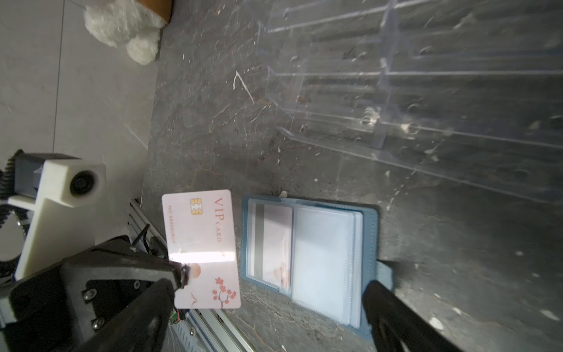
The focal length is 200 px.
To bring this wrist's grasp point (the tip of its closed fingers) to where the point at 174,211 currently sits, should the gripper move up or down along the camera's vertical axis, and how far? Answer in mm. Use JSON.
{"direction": "up", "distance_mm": 26}

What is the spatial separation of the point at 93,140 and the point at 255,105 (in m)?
0.524

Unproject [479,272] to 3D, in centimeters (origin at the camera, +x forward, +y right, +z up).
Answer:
(12.9, 13.8, -5.9)

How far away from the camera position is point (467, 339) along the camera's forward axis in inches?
5.20

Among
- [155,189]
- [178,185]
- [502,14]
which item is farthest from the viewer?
[155,189]

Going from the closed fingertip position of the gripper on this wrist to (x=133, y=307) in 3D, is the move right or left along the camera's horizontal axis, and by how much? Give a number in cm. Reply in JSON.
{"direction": "left", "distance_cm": 5.0}

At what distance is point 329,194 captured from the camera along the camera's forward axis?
0.198 meters

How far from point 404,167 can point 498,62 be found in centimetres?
7.9

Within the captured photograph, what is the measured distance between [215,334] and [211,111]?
0.341 metres

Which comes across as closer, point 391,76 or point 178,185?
point 391,76

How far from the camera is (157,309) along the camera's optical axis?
82 mm

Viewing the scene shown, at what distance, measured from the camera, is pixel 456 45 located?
0.141m

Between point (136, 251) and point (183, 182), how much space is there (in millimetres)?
244

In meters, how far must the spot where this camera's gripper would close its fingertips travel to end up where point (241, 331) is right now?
0.238

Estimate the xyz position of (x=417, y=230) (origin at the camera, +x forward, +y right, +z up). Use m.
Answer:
(0.152, 0.114, -0.039)

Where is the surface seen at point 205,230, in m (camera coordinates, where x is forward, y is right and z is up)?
(0.150, -0.049, -0.038)

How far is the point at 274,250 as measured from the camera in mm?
229

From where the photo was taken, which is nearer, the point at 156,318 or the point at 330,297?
the point at 156,318

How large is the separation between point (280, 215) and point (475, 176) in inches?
6.42

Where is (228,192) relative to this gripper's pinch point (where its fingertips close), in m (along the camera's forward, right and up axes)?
(0.051, -0.029, 0.039)

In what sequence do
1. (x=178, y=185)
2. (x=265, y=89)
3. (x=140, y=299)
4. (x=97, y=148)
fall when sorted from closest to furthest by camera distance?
(x=140, y=299) < (x=265, y=89) < (x=178, y=185) < (x=97, y=148)

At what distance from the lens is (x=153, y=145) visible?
0.519 m

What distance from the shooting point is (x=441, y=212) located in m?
0.143

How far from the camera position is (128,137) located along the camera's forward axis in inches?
23.07

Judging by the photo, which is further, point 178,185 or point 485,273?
point 178,185

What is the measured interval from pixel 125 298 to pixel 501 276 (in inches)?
10.78

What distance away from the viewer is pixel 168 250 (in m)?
0.154
